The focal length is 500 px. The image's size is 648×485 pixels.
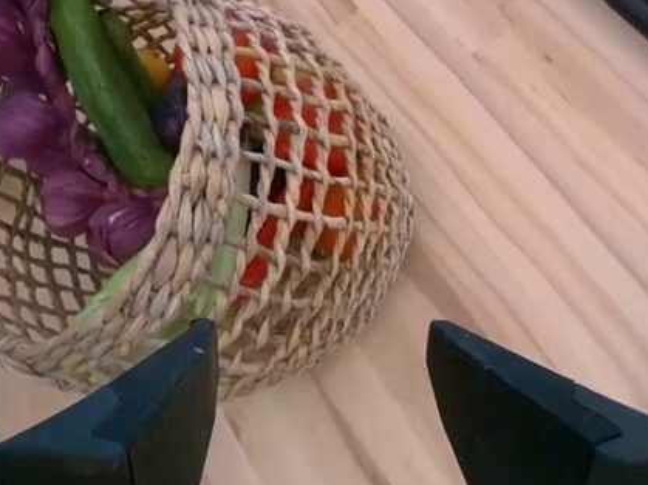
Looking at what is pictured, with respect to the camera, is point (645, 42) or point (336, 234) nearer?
point (336, 234)

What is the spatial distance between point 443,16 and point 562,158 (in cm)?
17.4

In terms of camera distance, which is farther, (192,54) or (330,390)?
(330,390)

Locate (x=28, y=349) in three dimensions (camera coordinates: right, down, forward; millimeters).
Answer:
(-163, 59, 260)

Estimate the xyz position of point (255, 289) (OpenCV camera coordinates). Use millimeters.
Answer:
(-38, 26, 271)

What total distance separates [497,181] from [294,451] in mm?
292

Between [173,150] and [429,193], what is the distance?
22.2cm

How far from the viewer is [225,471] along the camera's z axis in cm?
44.2

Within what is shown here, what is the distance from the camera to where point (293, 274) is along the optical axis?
11.31 inches

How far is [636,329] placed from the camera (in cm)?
40.2

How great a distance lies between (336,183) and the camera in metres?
0.30

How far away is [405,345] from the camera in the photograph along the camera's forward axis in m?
0.43

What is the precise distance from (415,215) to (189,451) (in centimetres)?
39.1

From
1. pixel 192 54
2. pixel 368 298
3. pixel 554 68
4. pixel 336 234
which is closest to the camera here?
pixel 192 54

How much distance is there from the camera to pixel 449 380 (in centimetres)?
9.7

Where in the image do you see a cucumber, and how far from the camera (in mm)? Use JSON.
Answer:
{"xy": [105, 78], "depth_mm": 333}

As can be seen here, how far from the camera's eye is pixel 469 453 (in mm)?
90

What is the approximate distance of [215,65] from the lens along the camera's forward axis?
0.878 feet
